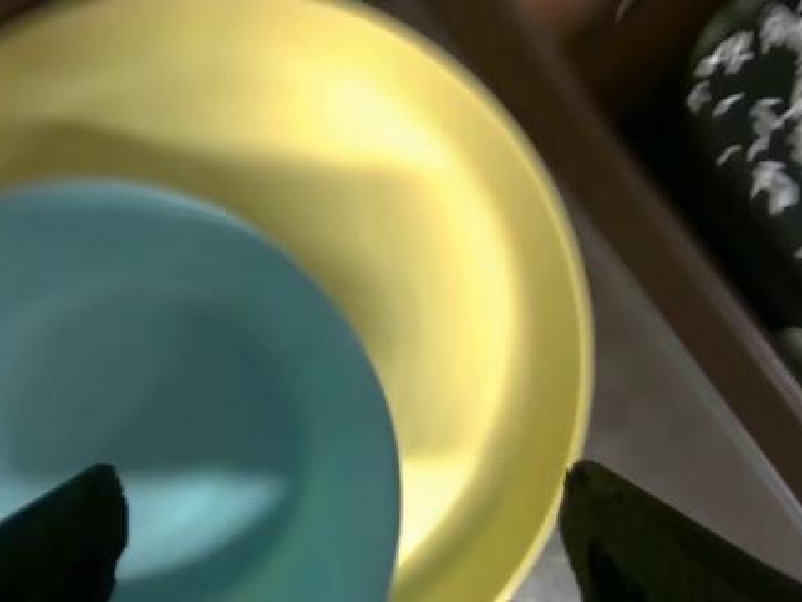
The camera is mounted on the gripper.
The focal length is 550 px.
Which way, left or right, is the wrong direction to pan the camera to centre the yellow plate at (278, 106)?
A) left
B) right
B) right
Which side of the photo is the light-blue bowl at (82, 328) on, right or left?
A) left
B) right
A) left
